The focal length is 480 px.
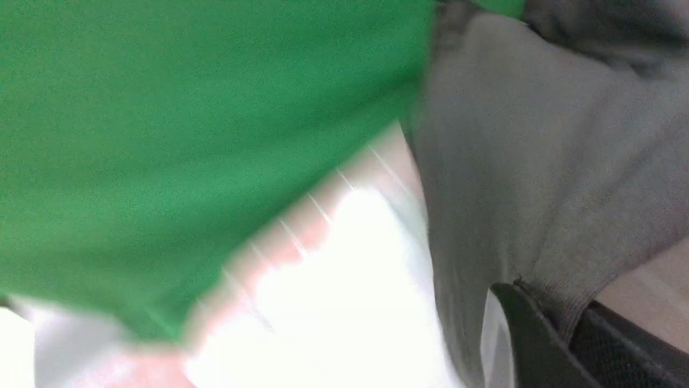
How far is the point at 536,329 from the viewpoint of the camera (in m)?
0.10

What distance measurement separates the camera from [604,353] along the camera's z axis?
90 millimetres

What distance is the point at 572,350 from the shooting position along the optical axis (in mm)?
96

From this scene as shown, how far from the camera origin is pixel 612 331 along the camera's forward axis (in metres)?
0.09

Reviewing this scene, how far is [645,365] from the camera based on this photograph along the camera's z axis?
3.33 inches

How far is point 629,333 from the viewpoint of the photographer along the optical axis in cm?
9.3

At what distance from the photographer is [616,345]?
9.0 cm

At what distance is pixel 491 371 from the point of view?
111 millimetres

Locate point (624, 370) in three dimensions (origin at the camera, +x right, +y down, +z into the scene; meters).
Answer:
(0.049, 0.030, 0.085)

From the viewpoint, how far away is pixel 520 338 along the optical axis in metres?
0.09
